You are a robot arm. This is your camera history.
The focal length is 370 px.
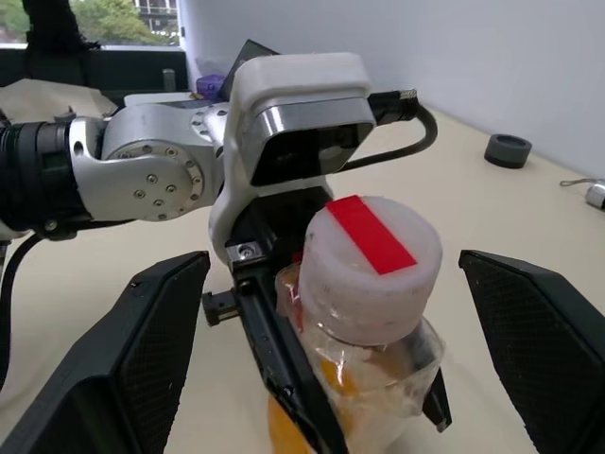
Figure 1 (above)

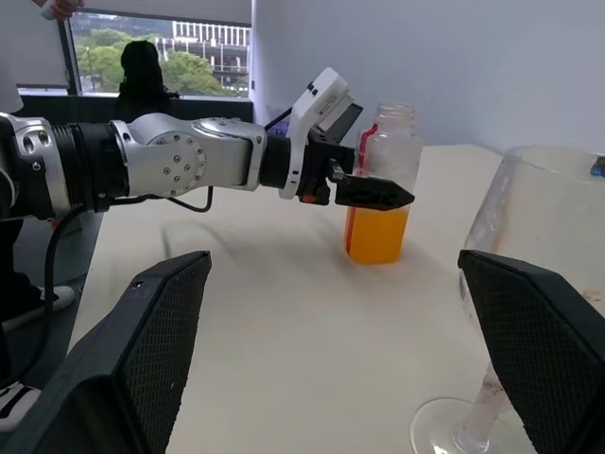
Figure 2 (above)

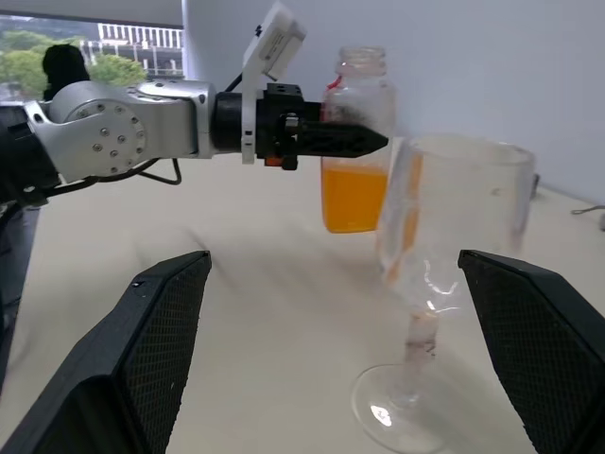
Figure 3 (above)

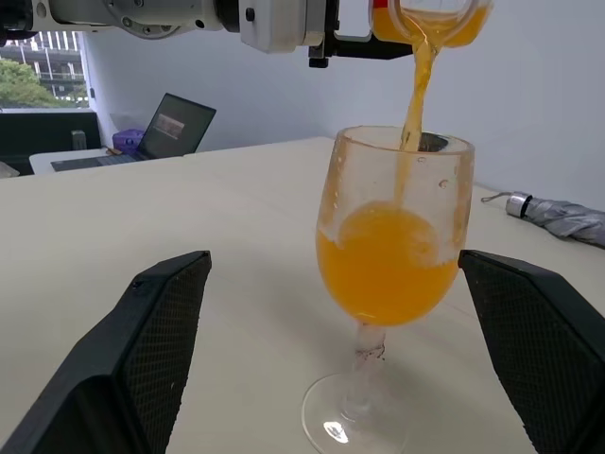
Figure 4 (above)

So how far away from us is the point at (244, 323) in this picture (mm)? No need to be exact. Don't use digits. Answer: three hundred ten millimetres
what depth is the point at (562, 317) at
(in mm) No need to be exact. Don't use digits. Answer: sixty-six millimetres
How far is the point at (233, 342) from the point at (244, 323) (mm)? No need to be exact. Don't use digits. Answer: twenty-four millimetres
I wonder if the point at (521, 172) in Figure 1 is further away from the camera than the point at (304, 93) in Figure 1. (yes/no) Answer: yes
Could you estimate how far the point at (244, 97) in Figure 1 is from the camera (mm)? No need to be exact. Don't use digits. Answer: one hundred eighteen millimetres
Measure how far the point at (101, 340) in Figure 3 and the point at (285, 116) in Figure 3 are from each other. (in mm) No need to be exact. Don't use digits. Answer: two hundred seventy-four millimetres
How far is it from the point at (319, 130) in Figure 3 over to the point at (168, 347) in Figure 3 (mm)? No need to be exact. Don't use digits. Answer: two hundred sixty-three millimetres
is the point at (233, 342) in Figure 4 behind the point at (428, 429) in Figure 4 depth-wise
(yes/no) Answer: yes
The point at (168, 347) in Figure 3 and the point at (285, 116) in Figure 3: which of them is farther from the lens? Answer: the point at (285, 116) in Figure 3
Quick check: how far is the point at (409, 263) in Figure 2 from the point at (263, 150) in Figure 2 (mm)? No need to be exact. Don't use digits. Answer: one hundred ninety-four millimetres
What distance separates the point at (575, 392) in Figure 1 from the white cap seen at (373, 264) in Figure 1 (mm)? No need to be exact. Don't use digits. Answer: fifty-three millimetres
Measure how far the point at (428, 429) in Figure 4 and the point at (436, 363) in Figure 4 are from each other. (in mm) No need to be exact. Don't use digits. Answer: sixty millimetres
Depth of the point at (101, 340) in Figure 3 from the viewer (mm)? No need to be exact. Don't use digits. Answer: sixty-three millimetres
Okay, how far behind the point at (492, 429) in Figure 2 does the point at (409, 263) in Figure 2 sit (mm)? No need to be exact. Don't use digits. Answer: one hundred sixty-seven millimetres
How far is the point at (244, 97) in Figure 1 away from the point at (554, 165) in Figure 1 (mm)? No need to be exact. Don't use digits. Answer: six hundred eighty-six millimetres
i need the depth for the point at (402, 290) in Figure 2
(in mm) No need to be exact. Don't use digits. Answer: three hundred fifty-five millimetres
